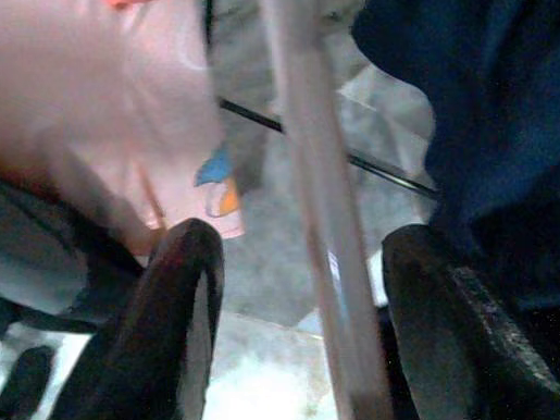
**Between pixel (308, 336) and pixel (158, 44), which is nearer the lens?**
pixel (158, 44)

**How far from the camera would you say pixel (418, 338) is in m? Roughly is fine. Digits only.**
0.08

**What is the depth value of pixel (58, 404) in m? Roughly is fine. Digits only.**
0.06

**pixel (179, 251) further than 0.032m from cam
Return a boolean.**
True

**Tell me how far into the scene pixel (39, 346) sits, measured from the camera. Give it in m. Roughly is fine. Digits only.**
0.72

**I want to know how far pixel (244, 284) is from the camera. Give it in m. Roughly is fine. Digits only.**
0.75

